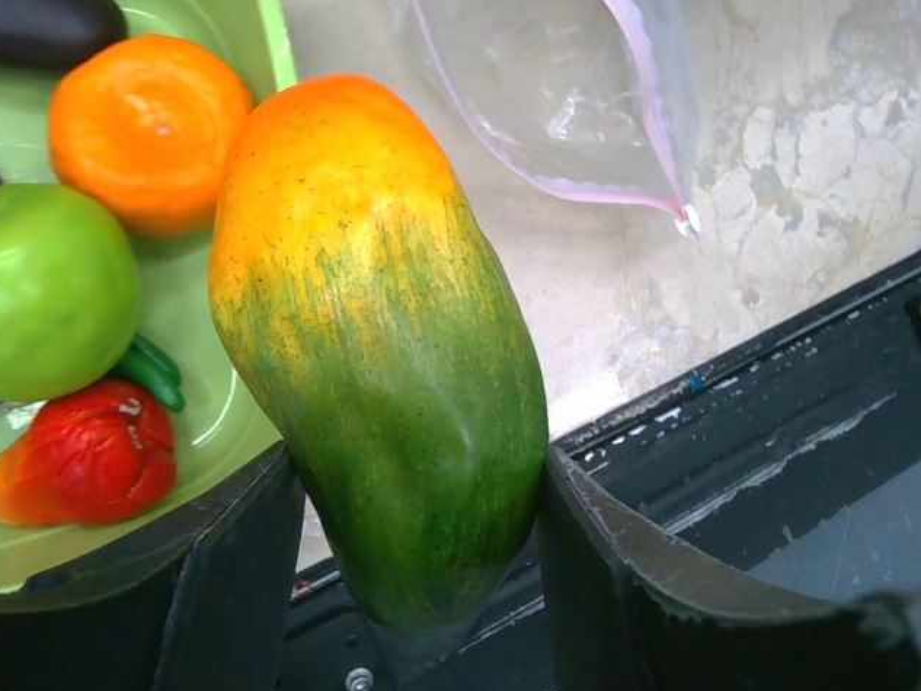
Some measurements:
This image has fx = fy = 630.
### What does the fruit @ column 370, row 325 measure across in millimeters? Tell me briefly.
It's about 54 millimeters across.

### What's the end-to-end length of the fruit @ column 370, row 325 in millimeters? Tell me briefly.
around 111 millimeters

